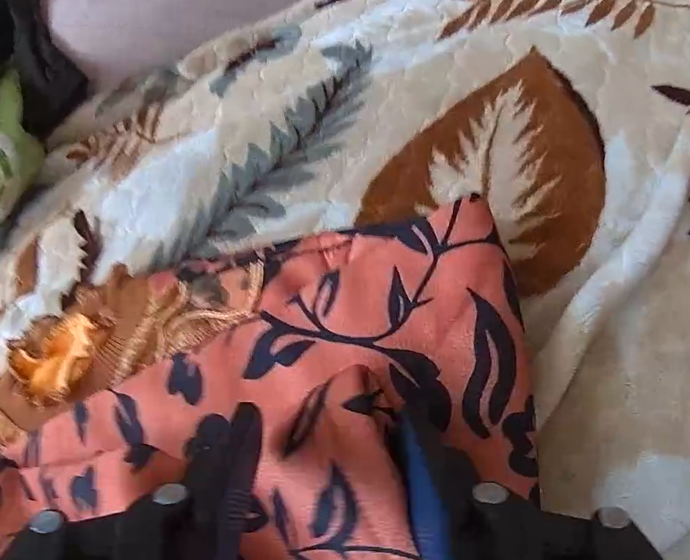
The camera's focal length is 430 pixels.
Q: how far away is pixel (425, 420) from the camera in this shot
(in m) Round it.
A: Approximately 0.10 metres.
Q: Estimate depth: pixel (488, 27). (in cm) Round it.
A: Approximately 24 centimetres.
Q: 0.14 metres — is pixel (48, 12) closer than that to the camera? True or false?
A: False.
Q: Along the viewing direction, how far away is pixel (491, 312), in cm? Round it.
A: Approximately 13 centimetres.
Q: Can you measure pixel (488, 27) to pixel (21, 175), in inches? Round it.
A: Approximately 17 inches.
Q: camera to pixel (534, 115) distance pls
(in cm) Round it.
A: Approximately 19 centimetres.
